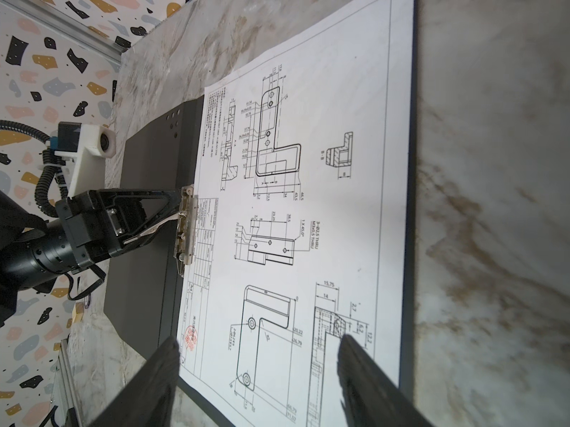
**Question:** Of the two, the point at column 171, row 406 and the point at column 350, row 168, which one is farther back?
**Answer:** point at column 350, row 168

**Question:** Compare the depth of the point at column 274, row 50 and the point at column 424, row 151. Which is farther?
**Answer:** point at column 274, row 50

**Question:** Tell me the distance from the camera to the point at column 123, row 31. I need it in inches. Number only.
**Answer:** 19.2

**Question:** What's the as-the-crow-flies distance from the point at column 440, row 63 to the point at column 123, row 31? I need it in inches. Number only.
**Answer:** 25.2

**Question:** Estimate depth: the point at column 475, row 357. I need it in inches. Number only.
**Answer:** 4.5

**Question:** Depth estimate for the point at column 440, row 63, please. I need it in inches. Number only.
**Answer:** 5.3

